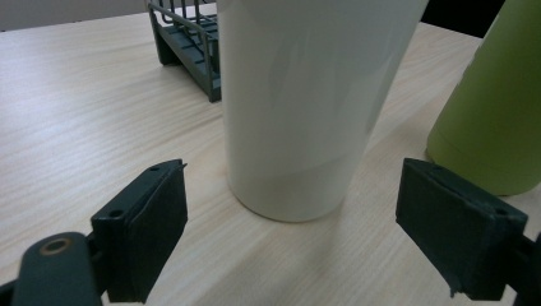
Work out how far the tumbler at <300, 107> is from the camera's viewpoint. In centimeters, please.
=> 10.7 cm
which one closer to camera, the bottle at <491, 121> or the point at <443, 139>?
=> the bottle at <491, 121>
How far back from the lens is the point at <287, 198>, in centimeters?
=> 14.0 cm
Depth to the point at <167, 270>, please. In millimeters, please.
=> 129 mm
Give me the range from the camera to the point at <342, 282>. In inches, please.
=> 5.2 in
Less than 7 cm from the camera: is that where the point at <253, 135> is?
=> no
